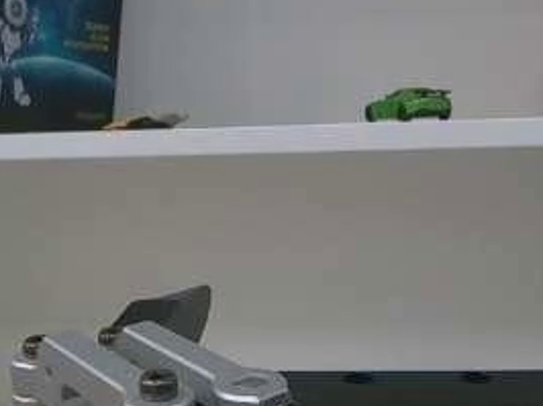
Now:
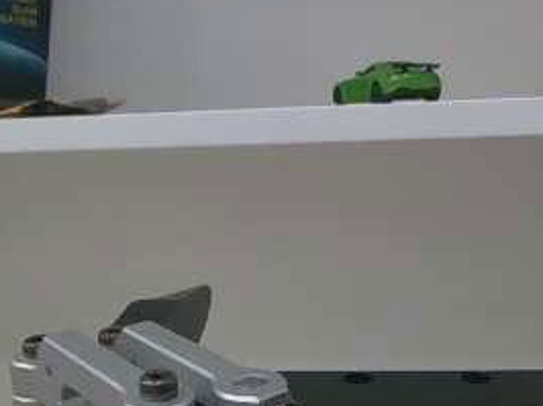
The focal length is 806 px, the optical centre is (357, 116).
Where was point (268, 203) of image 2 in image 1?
[303, 200]
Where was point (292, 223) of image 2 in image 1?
[323, 217]
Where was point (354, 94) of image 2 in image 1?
[383, 114]
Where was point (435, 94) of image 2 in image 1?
[447, 114]
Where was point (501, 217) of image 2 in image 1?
[497, 212]
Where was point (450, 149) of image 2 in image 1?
[455, 156]
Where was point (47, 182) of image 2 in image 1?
[115, 182]
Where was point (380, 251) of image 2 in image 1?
[397, 241]
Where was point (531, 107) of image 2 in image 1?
[521, 125]
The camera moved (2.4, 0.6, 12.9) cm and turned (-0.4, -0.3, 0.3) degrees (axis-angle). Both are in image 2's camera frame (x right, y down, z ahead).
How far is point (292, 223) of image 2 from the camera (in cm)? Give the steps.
Match in image 1: (323, 217)
Lens distortion: small
With the camera's turn undone = (323, 217) rotated by (0.4, 0.3, -0.3) degrees = (328, 211)
Disparity in x = 328 - 292 = 36 px
Pixels from centre = 328 - 357 = -29 px
Depth = (focal length · move right - pixels from centre · move ahead) / disparity = (806 · 2.4 - (-29) · 12.9) / 36 = (1934.4 - (-374.1)) / 36 = 2308.5 / 36 = 64.1 cm
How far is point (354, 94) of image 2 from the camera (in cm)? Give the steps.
Match in image 1: (383, 114)
Lens distortion: small
With the camera's turn undone = (383, 114) rotated by (0.4, 0.3, -0.3) degrees = (387, 108)
Disparity in x = 387 - 354 = 33 px
Pixels from centre = 387 - 357 = 30 px
Depth = (focal length · move right - pixels from centre · move ahead) / disparity = (806 · 2.4 - 30 · 12.9) / 33 = (1934.4 - 387) / 33 = 1547.4 / 33 = 46.9 cm
